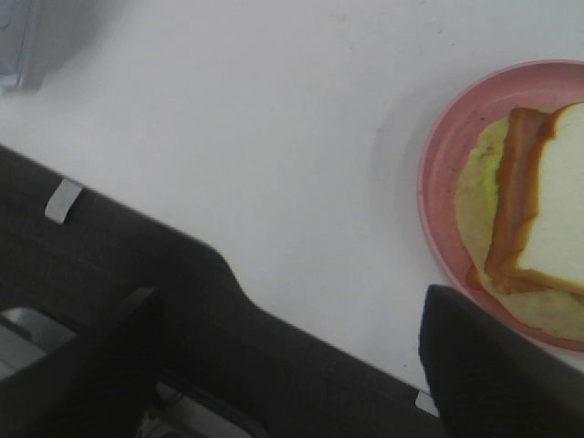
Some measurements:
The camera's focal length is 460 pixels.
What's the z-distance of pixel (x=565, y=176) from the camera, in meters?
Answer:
0.286 meters
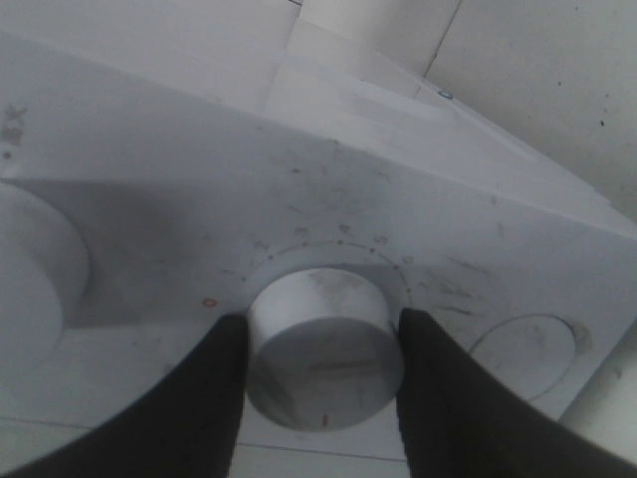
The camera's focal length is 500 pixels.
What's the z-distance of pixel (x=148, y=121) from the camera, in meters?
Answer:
0.097 meters
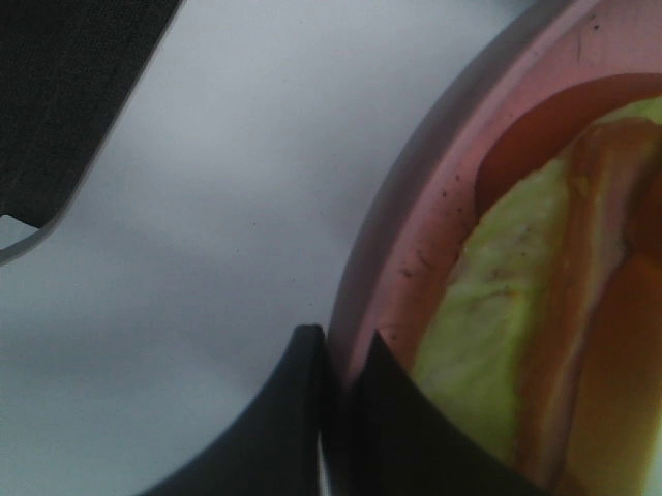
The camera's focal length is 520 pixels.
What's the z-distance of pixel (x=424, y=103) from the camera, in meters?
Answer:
0.251 meters
